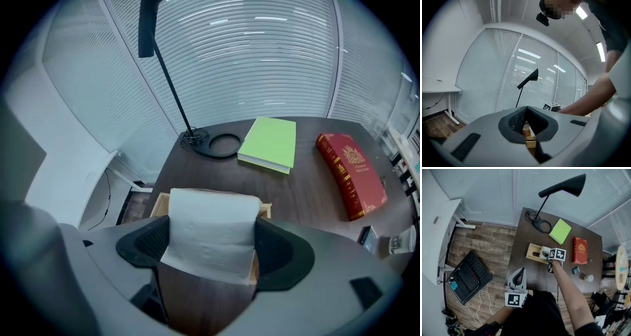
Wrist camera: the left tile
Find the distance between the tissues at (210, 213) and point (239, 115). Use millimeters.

602

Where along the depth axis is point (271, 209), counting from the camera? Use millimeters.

198

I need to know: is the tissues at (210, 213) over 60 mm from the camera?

yep

